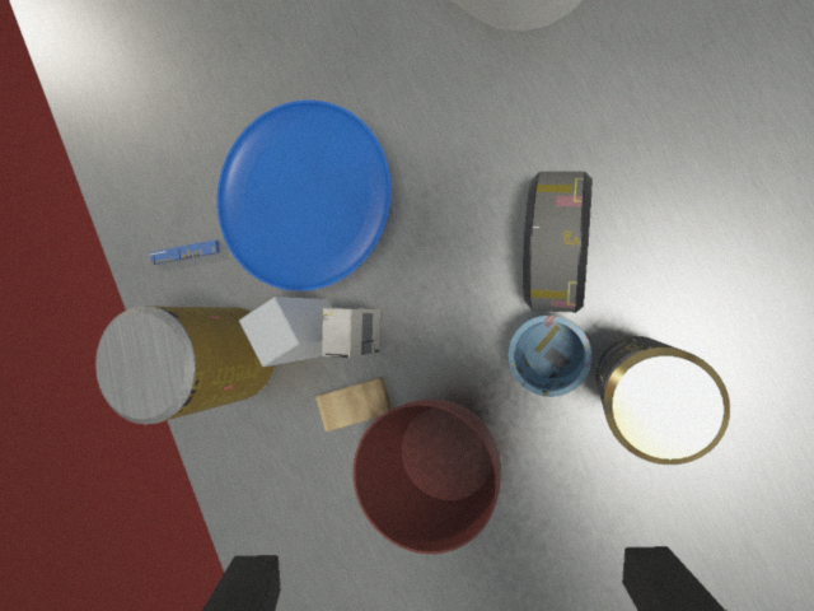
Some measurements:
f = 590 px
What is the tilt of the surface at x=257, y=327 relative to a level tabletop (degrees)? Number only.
0
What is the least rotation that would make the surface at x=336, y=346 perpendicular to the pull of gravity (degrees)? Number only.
0
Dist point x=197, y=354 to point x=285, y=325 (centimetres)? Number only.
5.7
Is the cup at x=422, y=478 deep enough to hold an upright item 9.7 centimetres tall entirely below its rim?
nope
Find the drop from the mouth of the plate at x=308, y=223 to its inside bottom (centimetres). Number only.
0.9
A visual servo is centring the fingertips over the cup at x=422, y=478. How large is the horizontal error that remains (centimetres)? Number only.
8.0
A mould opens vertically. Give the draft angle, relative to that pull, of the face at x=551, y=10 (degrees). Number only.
0
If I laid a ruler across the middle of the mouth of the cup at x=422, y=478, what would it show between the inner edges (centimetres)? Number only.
8.8
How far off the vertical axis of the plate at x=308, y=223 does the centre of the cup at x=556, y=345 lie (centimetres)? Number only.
21.7
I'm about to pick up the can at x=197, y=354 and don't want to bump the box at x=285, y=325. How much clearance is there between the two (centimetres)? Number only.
2.3
